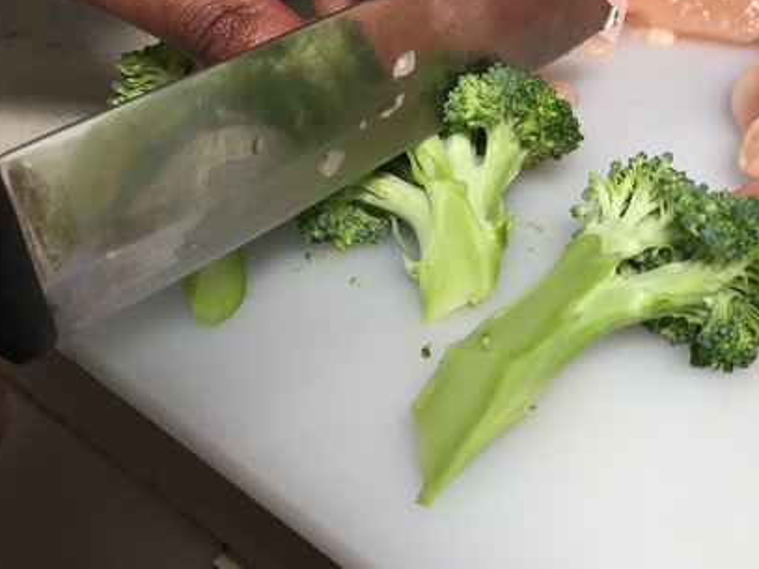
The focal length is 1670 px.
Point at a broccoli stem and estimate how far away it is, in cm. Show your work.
Position in the image: (536, 349)
Edges: (420, 443), (689, 263)
Span in the image = √((689 - 420)² + (443 - 263)²) = 324 px
True span ≈ 7.3 cm
Distance = focal length · true span / span in the image = 1670 · 7.3 / 324 = 37.6 cm
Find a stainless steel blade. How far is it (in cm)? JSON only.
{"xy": [275, 127], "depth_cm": 39.4}
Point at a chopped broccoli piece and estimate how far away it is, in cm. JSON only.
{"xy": [610, 290], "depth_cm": 39.1}
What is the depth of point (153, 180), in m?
0.371
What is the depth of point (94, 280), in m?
0.365
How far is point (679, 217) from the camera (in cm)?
39.1
